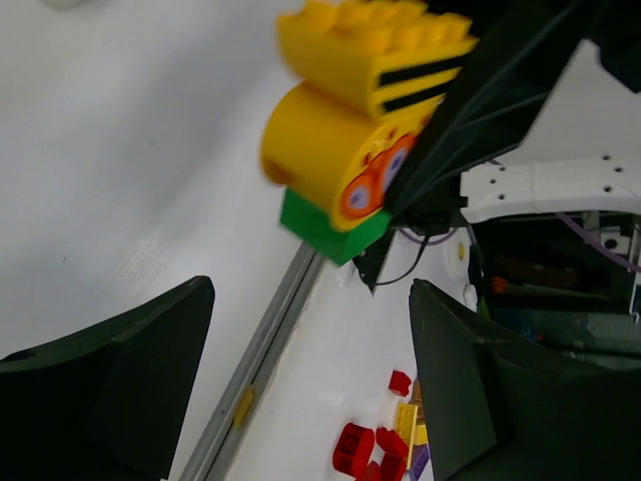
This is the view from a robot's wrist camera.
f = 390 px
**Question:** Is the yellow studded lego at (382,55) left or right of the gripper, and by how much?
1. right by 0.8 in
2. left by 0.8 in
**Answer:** 1

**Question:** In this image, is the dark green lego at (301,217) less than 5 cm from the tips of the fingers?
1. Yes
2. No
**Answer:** 1

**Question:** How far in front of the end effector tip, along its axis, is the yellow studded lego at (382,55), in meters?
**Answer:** 0.011 m

